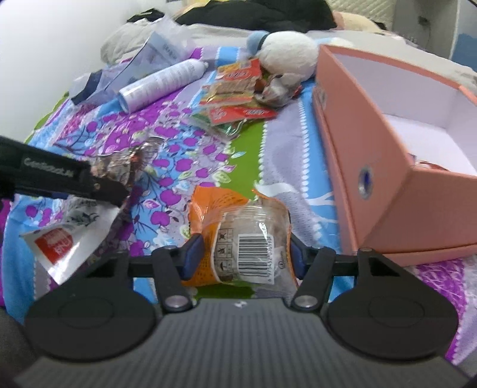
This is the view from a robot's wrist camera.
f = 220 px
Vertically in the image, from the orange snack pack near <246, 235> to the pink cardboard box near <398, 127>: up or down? Up.
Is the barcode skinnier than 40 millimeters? Yes.
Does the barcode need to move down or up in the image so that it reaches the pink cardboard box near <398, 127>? Up.
